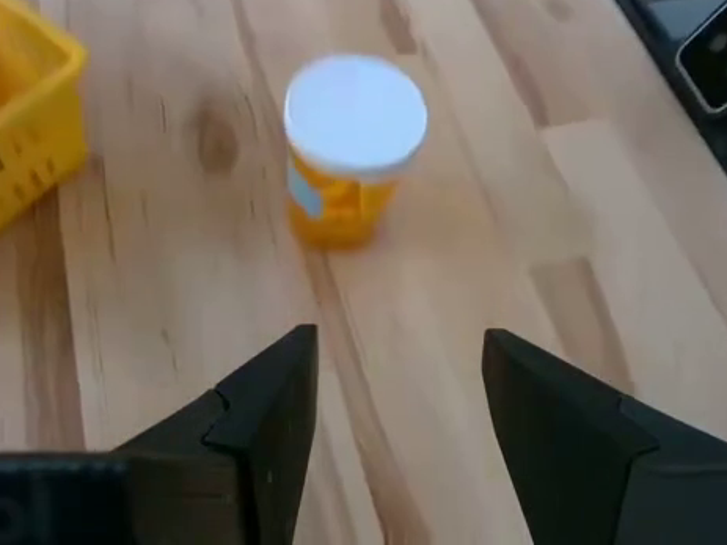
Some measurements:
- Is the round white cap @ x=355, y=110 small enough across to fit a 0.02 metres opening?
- No
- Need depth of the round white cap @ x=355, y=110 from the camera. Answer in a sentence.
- The depth is 0.16 metres.
